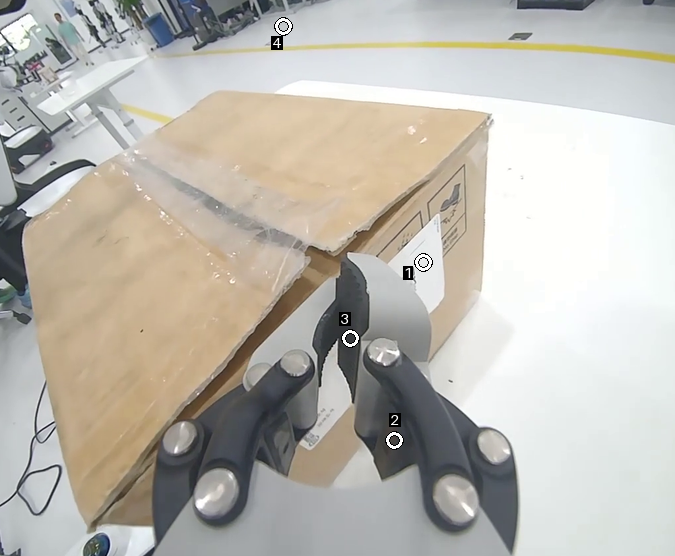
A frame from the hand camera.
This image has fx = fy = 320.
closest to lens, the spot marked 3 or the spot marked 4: the spot marked 3
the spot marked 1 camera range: 171 millimeters
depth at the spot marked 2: 83 millimeters
